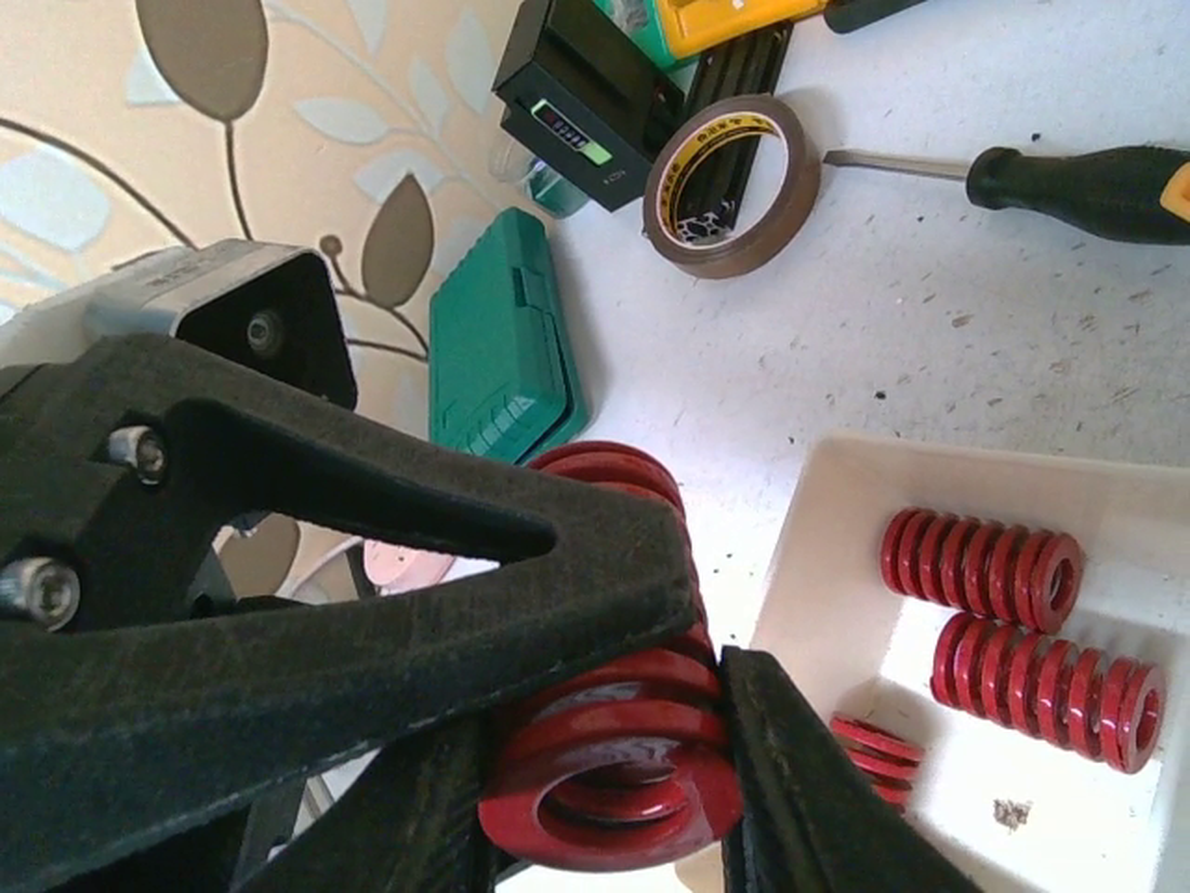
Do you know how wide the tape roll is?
0.096 m
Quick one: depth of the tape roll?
0.398 m
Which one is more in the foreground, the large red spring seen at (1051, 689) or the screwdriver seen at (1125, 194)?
the large red spring
